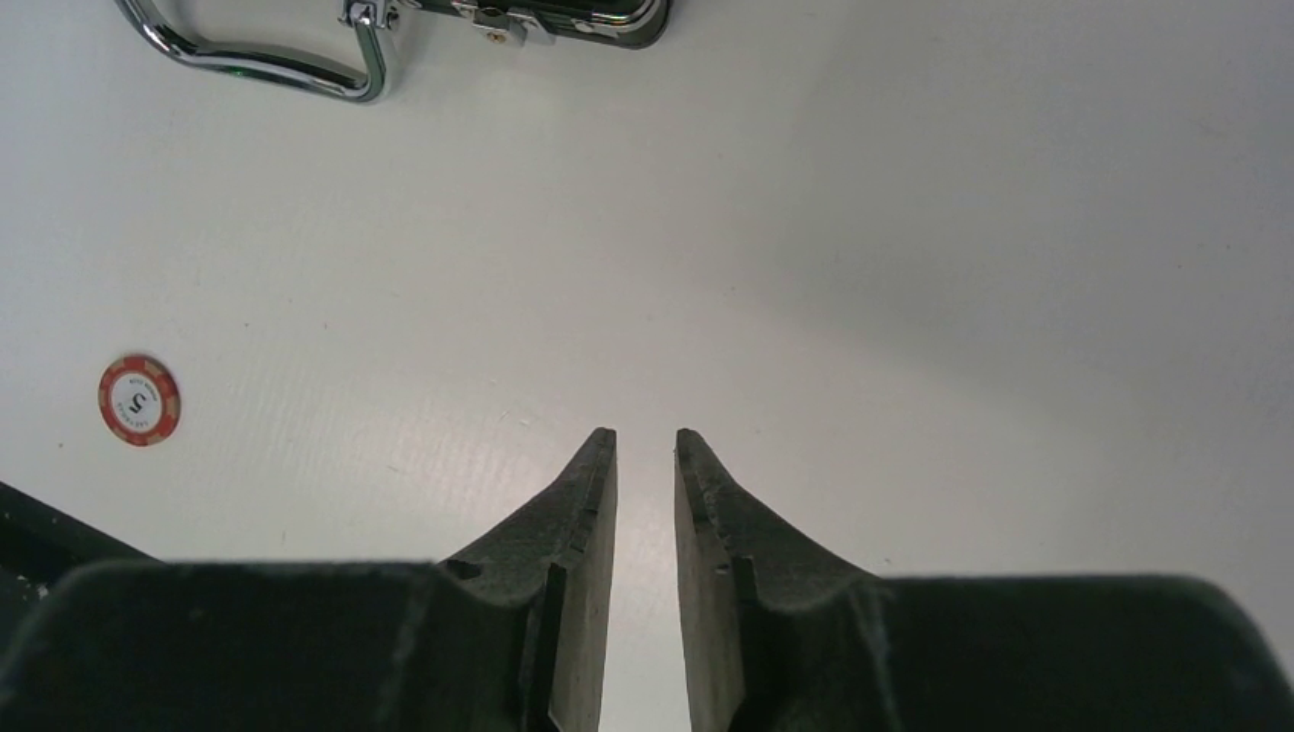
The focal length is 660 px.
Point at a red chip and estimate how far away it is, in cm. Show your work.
Position in the image: (136, 385)
Edge pixels: (119, 360), (160, 442)
Apparent size = √((160 − 119)² + (442 − 360)²) = 92 px
Physical size ≈ 4.0 cm
Depth = focal length × physical size / apparent size = 660 × 4.0 / 92 = 28.7 cm
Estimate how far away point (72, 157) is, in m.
0.278
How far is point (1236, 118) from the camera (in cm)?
19.9
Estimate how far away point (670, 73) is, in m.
0.229
